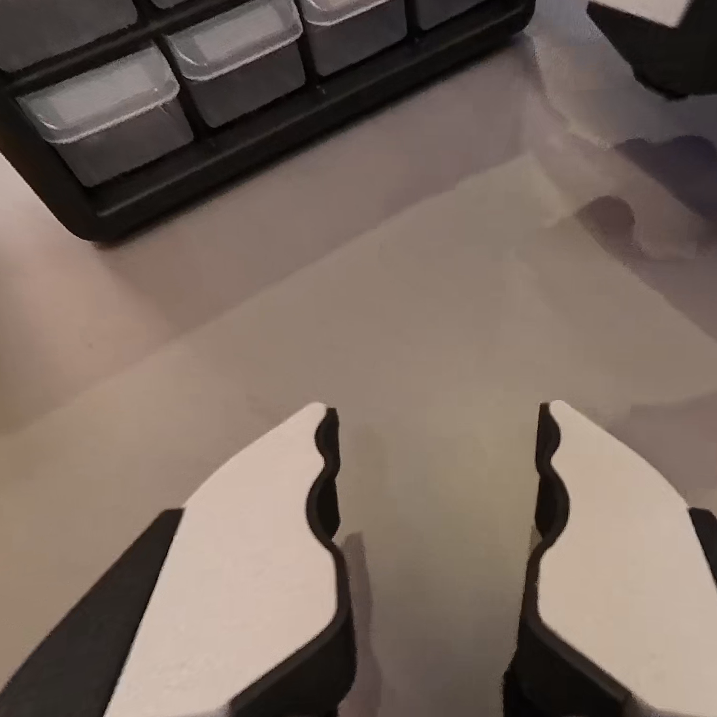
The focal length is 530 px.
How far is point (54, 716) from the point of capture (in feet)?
0.200

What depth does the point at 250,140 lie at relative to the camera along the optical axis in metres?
0.275

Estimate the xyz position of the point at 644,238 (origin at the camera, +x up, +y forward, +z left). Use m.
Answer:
(0.049, 0.220, -0.125)

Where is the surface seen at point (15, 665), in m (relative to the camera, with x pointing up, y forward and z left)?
(-0.097, 0.167, 0.103)

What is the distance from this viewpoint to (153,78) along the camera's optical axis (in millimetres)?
245

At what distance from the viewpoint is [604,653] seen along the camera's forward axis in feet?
0.188

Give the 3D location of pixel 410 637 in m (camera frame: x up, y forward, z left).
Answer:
(-0.085, 0.145, -0.016)

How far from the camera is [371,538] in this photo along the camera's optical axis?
0.167m

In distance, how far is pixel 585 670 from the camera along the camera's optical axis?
0.183 feet

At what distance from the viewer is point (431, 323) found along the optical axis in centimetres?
21.5

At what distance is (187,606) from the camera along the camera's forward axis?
0.074m

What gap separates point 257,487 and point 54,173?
0.644 ft

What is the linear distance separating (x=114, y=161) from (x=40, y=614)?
7.30 inches

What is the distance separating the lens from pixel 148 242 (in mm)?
276
